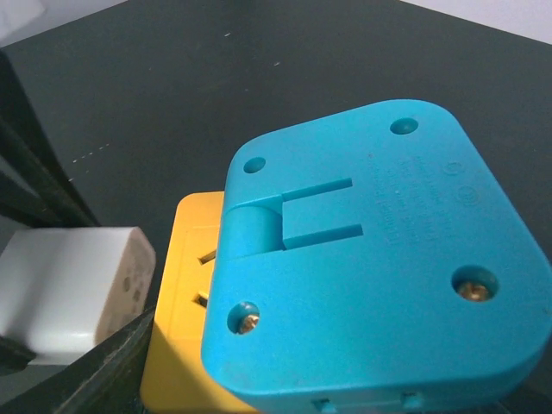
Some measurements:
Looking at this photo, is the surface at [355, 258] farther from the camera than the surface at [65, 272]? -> No.
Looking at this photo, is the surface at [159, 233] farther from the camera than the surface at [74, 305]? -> Yes.
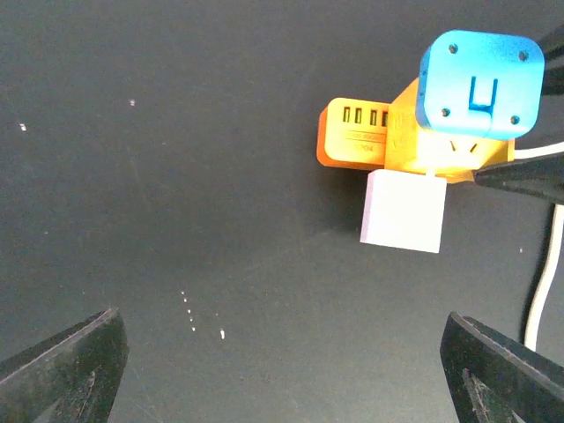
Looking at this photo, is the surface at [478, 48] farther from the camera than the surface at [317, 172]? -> No.
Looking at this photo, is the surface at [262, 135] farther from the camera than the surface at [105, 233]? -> Yes.
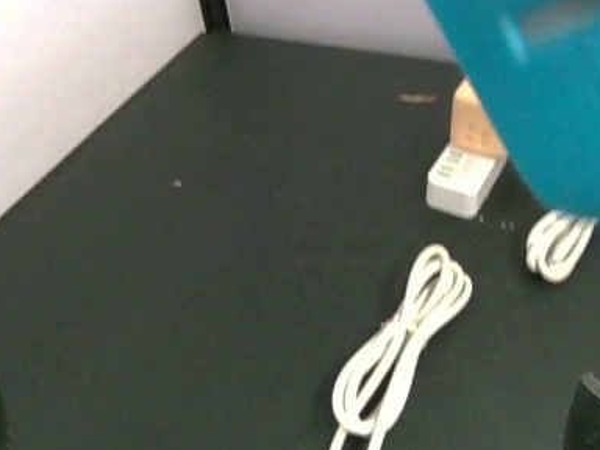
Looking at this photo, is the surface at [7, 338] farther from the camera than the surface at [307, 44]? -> No.
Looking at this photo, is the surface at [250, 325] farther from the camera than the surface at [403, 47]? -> No.
